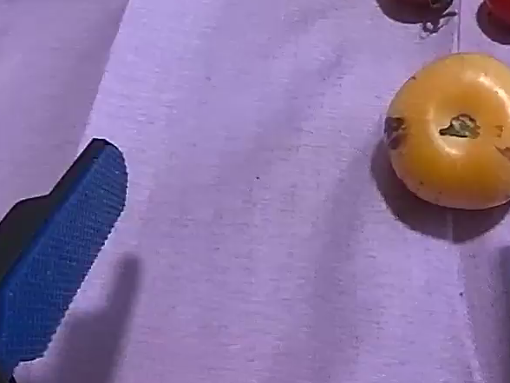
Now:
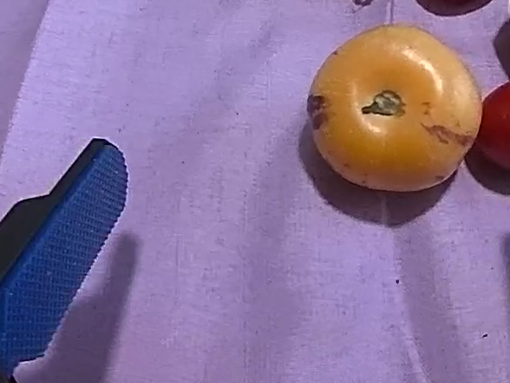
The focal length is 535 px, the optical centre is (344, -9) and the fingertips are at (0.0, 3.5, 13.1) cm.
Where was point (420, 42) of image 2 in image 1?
[494, 70]
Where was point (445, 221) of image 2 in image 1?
[507, 238]
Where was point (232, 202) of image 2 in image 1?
[304, 217]
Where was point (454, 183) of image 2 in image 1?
out of view
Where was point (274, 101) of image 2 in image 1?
[345, 122]
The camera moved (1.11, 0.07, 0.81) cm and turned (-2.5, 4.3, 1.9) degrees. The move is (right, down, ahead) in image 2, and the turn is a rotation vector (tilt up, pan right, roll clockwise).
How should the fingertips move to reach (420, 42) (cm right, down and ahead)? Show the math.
Match in image 1: (494, 70)
Lens distortion: too large to triangulate
Depth ~ 13.8 cm
Right of the camera = (x - centre x) * depth / focal length = (420 - 344) * 13.8 / 535 = 2.0 cm
Down from the camera = (y - centre y) * depth / focal length = (42 - (-9)) * 13.8 / 535 = 1.3 cm
Offset = (right, down, depth) - fingertips = (2.0, 1.3, 13.8) - (0.0, 3.5, 13.1) = (2.0, -2.2, 0.7) cm
Would the fingertips close on that exact spot? no
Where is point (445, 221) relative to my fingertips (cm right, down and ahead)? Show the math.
Match in image 1: (507, 238)
Lens distortion: too large to triangulate
Depth ~ 13.6 cm
Right of the camera ~ 2.8 cm
Down from the camera ~ 6.3 cm
Offset = (right, down, depth) - fingertips = (2.8, 6.3, 13.6) - (0.0, 3.5, 13.1) = (2.8, 2.8, 0.5) cm
Would the fingertips close on that exact spot? no
